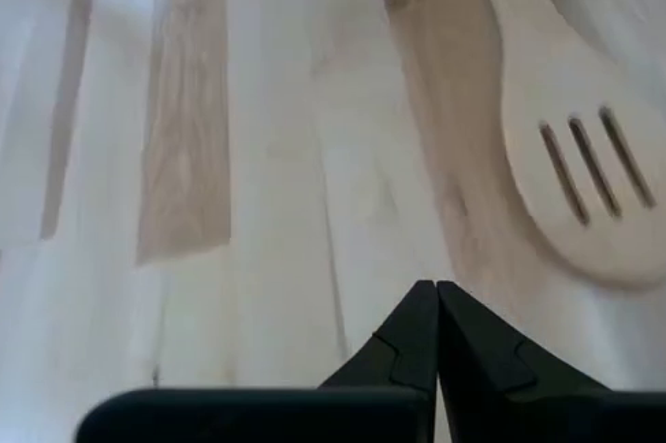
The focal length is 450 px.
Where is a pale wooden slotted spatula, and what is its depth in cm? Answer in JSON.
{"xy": [605, 178], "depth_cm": 16.7}
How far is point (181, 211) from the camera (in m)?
0.200
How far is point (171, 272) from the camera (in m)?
0.187
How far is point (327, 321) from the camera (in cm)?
16.5
